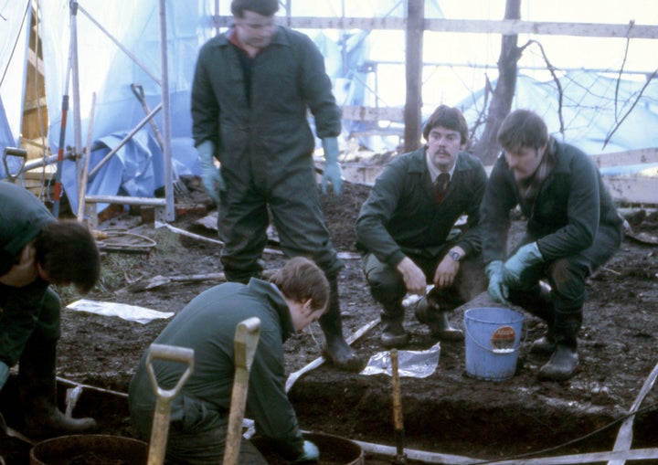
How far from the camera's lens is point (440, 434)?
3.97 metres

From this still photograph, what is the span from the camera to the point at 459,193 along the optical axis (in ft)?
14.9

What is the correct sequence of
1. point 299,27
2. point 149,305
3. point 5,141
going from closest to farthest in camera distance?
point 149,305 → point 5,141 → point 299,27

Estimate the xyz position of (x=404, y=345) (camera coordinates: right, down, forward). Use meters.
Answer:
(0.44, 0.66, 4.64)

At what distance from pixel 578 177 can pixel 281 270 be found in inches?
65.7

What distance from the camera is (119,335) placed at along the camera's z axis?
4.93m

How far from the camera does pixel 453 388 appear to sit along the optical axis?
4000 mm

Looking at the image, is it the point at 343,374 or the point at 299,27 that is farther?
the point at 299,27

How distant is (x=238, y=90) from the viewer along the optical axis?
4066mm

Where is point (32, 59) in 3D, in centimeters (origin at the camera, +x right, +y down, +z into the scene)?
(-333, -194, 894)

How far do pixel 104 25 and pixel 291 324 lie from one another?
19.6 feet

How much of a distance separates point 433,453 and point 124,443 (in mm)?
1380

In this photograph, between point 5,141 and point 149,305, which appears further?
point 5,141

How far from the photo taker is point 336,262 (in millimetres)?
4176

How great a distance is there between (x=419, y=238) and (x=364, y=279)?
1951mm

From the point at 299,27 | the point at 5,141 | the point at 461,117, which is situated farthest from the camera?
the point at 299,27

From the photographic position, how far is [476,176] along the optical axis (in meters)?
4.57

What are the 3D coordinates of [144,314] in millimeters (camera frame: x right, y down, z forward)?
(-1243, 555, 5371)

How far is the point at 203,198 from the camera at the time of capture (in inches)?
337

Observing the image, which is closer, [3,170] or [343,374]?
[343,374]

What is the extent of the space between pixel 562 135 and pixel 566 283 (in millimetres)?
4677

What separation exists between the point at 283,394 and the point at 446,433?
1325 millimetres

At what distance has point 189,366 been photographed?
2.14 metres
